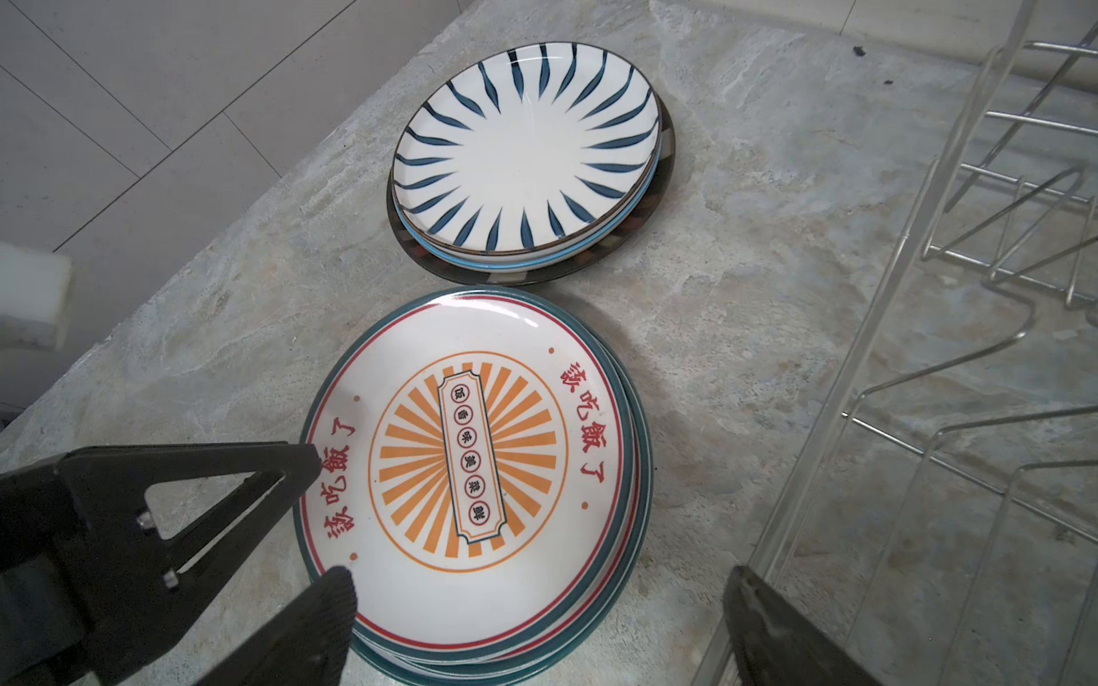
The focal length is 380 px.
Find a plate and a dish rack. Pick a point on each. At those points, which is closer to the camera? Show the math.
Plate: at (528, 146), depth ~ 29.8 cm
Dish rack: at (928, 544), depth ~ 18.3 cm
Comparison: 18.3 < 29.8
Answer: dish rack
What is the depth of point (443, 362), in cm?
23.2
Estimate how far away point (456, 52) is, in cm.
41.6
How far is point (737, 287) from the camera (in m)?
0.25
